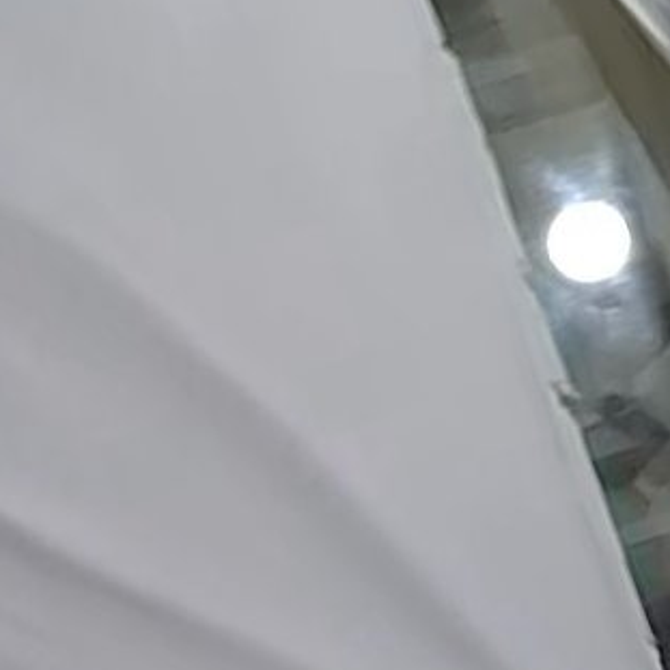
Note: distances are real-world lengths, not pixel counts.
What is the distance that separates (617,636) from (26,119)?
1.214 ft

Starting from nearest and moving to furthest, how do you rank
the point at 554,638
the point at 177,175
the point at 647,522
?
the point at 554,638, the point at 177,175, the point at 647,522

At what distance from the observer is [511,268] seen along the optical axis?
0.63 meters

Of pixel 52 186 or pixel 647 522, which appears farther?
pixel 647 522

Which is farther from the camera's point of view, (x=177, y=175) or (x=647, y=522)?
(x=647, y=522)

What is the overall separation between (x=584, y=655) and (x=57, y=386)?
10.51 inches

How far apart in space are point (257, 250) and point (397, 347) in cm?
8.2

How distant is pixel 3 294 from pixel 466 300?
0.22 meters

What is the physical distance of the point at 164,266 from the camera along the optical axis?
63.0 cm

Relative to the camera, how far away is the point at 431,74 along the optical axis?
65.9 centimetres

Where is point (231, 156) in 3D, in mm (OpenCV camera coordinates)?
(-51, -89, 651)

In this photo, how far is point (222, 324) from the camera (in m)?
0.62

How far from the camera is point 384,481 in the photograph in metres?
0.61

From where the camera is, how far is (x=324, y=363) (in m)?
0.62

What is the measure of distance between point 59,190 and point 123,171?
3.2cm

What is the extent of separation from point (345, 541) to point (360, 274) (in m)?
0.12

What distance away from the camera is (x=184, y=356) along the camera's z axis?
622 mm

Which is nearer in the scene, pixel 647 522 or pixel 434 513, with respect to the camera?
pixel 434 513

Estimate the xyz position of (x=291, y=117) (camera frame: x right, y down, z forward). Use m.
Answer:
(-0.022, -0.109, 0.658)

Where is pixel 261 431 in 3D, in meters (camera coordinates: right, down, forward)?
(-0.034, 0.045, 0.618)

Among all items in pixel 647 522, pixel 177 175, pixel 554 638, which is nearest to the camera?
pixel 554 638

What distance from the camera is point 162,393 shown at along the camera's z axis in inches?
24.49

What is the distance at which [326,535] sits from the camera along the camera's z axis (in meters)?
0.61
